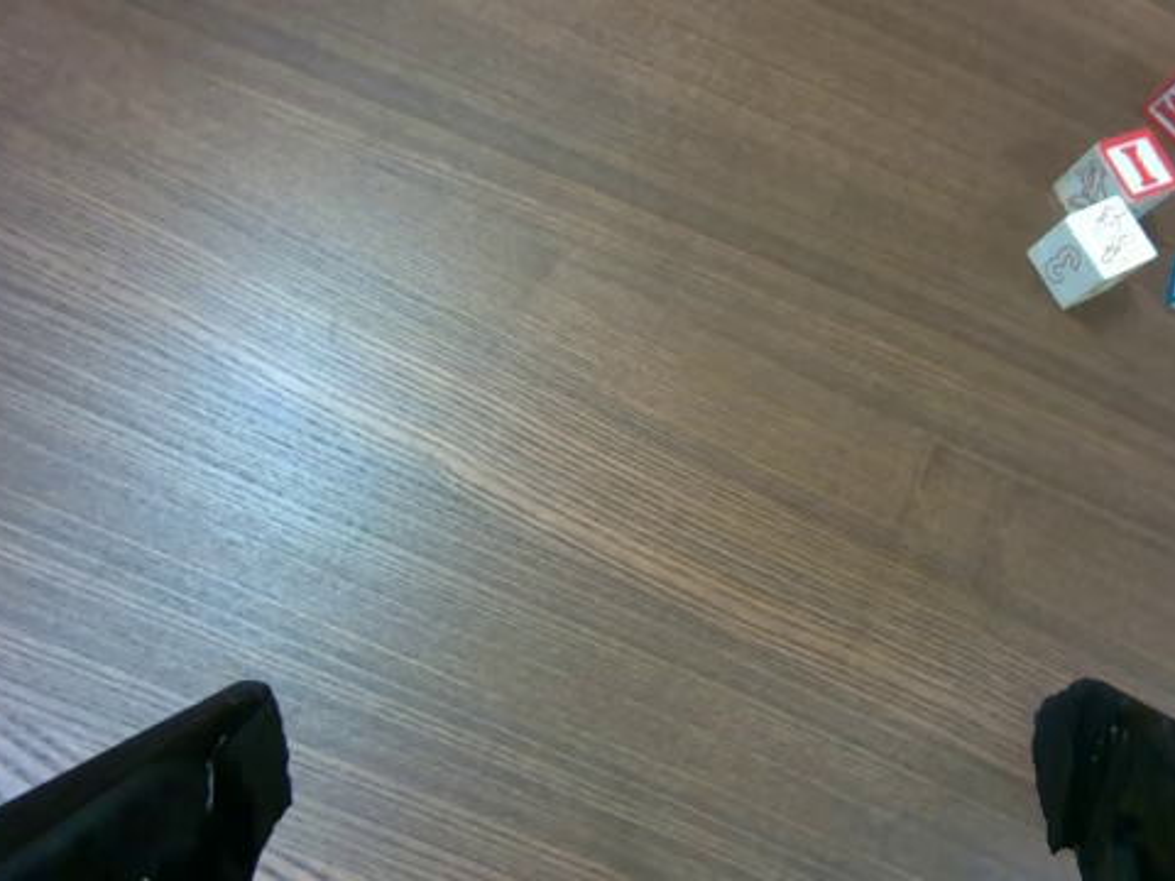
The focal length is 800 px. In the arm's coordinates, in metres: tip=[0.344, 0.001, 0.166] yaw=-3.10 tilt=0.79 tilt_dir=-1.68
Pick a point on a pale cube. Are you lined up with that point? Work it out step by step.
Pale cube: pixel (1095, 248)
Where the gripper would land if lowered vertically: (588, 711)
Error right in the picture ≈ 0.190 m
Error up in the picture ≈ 0.175 m
Picture right, in the arm's axes = (cos(yaw), sin(yaw)) = (cos(-3.10), sin(-3.10)) = (-0.999, -0.042)
Picture up, in the arm's axes = (-sin(yaw), cos(yaw)) = (0.042, -0.999)
Move = error right · picture right + error up · picture up = 0.190 · (-0.999, -0.042) + 0.175 · (0.042, -0.999) = (-0.182, -0.183) m
Goal = tip + move = (0.344, 0.001) + (-0.182, -0.183) = (0.162, -0.182) m
Distance to move = √((-0.182)² + (-0.183)²) = 0.258 m
Lined up (within 0.02 m)? 0.258 ≥ 0.02, so no
